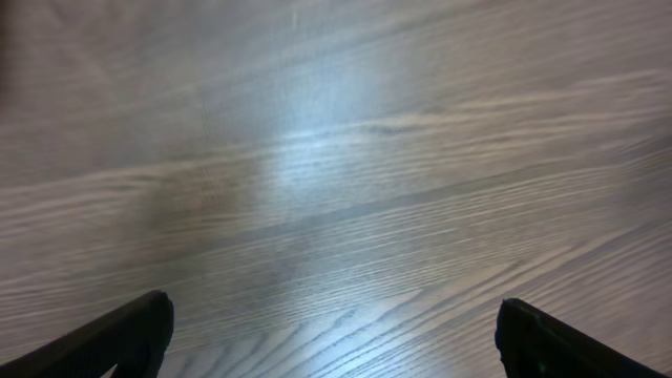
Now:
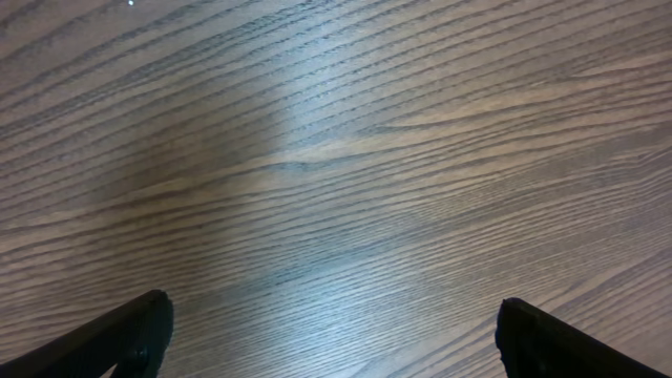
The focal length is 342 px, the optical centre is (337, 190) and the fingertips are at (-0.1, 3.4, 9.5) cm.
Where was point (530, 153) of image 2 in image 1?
[537, 135]
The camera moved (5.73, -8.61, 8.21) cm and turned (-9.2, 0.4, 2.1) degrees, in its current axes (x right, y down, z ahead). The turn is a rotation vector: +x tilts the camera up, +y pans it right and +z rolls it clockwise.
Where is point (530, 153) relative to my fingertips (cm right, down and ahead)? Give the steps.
In image 1: (537, 135)
Lens distortion: small
With the camera's turn undone = (537, 135) rotated by (9.2, -0.4, -2.1) degrees = (539, 69)
Parallax in y = 69 − 153 = -84 px
Pixels from centre = 69 − 190 = -121 px
Depth = (focal length × move down − pixels from centre × move ahead) ÷ parallax = (342 × (-8.61) − (-121) × 8.21) ÷ (-84) = (-2944.62 − (-993.41)) ÷ (-84) = -1951.21 ÷ (-84) = 23.2 cm
Right of the camera = (x − centre x) × depth ÷ focal length = (530 − 337) × 23.2 ÷ 342 = 13.1 cm
Down from the camera = (y − centre y) × depth ÷ focal length = (153 − 190) × 23.2 ÷ 342 = -2.5 cm
From the fingertips = (right, down, depth) − fingertips = (13.1, -2.5, 23.2) − (-0.1, 3.4, 9.5) = (13.2, -5.9, 13.7) cm
Between the fingers? no
